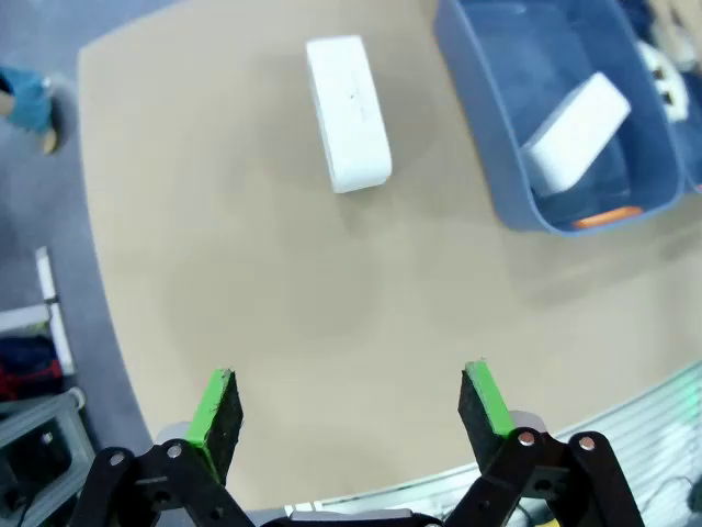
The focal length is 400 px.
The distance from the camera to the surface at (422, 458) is 386 mm.
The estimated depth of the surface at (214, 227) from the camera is 375 mm.
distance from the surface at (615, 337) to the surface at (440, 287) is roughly 231 mm
